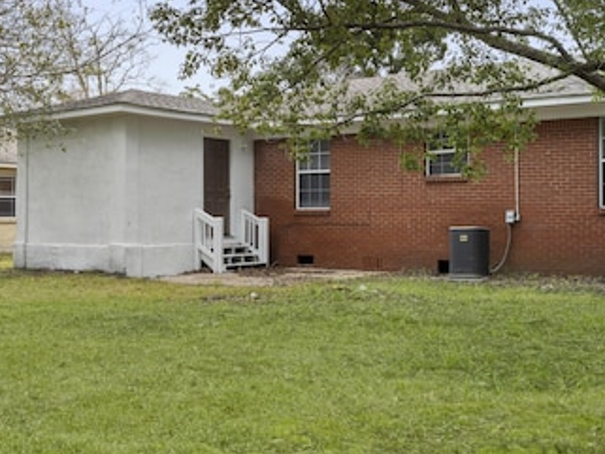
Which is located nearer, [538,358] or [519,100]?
[538,358]

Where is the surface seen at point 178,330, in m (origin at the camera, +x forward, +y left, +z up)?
(7.80, 1.18, -0.99)

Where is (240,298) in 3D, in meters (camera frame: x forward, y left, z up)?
(10.48, 0.79, -0.92)

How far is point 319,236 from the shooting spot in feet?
52.1

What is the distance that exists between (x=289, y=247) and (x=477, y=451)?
40.6ft

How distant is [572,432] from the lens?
4227 mm

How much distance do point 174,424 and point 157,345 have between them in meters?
2.60

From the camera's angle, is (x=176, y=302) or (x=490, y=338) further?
(x=176, y=302)

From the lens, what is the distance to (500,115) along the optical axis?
1002 cm

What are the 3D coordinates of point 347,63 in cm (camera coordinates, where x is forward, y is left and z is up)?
(989, -55, 200)

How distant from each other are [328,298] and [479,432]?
5.79m

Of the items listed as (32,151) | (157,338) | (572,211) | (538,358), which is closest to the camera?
(538,358)

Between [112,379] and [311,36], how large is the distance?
4707 mm

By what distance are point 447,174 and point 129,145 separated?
18.4 feet

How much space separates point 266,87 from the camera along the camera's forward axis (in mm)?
9687

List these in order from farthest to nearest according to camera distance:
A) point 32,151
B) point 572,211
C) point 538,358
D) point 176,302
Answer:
point 32,151
point 572,211
point 176,302
point 538,358

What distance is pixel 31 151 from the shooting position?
15.8m

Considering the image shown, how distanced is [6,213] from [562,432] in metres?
22.3

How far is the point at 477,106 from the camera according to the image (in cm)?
1002

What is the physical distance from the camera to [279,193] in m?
16.4

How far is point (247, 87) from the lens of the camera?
989 cm

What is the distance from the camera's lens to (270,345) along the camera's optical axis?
6.90 meters

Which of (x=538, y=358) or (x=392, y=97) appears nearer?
(x=538, y=358)
